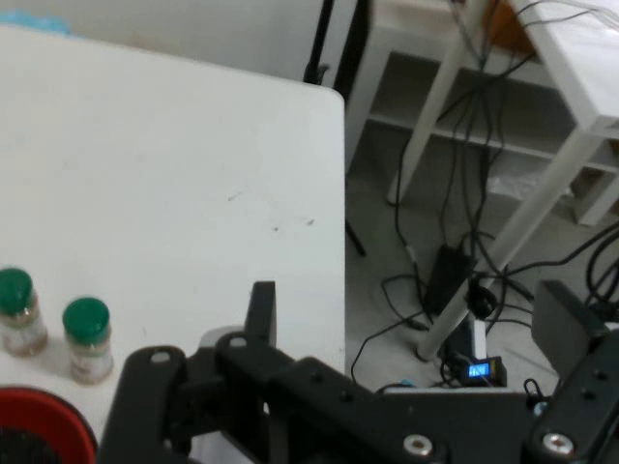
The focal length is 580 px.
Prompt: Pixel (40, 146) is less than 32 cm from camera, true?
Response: No

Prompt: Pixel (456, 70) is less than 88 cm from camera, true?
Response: No

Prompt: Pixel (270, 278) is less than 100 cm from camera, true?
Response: Yes

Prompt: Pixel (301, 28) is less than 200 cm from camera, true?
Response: Yes

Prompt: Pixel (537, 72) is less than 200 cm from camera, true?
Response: Yes

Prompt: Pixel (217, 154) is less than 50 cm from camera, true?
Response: No

